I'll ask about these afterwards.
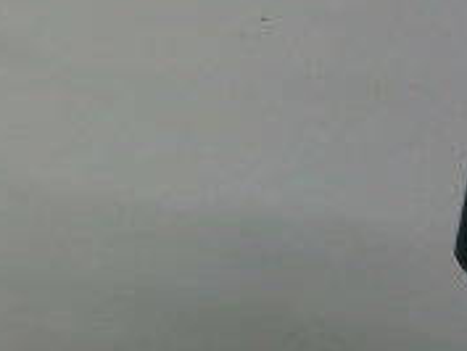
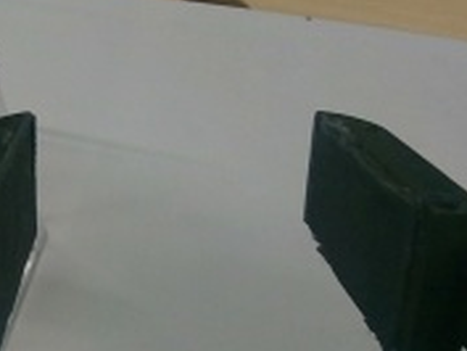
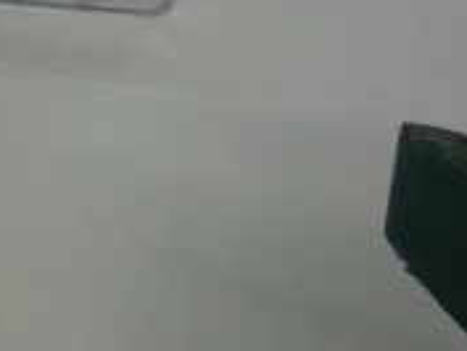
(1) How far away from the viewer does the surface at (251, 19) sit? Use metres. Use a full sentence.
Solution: From the viewpoint of this photo, the surface at (251, 19) is 0.227 m away.
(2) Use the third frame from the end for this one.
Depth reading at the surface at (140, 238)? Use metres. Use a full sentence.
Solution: The z-distance from the camera to the surface at (140, 238) is 0.175 m.
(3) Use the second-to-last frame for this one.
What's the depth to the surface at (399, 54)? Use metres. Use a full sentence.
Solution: The surface at (399, 54) appears at a camera distance of 0.312 m.
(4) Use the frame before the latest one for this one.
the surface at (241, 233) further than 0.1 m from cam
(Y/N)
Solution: Y
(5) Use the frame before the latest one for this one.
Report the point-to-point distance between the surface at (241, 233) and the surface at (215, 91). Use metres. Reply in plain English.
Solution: Straight-line distance, the surface at (241, 233) to the surface at (215, 91): 0.078 m.
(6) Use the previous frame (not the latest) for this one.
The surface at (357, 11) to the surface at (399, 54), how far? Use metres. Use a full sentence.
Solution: In the real scene, the surface at (357, 11) and the surface at (399, 54) are separated by 0.066 m, point to point.
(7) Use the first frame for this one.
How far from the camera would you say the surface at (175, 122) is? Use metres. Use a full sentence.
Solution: The surface at (175, 122) lies at roughly 0.201 m from the camera.
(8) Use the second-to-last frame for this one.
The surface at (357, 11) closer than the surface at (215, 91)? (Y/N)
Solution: N
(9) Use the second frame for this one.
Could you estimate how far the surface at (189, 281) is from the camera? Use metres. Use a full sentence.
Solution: Along the camera's viewing axis, the surface at (189, 281) is 0.230 m out.
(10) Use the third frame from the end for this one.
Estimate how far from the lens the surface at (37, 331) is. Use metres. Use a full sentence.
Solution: The surface at (37, 331) appears at a camera distance of 0.157 m.
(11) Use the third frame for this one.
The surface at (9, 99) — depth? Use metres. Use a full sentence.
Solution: Seen from the camera, the surface at (9, 99) lies at a depth of 0.237 m.
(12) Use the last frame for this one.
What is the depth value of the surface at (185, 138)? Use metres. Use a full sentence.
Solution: Measured from the camera, the surface at (185, 138) is 0.208 m away.
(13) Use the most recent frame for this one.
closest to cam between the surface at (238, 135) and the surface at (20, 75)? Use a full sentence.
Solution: Depth-wise, of the surface at (238, 135) and the surface at (20, 75), the nearer is the surface at (238, 135).
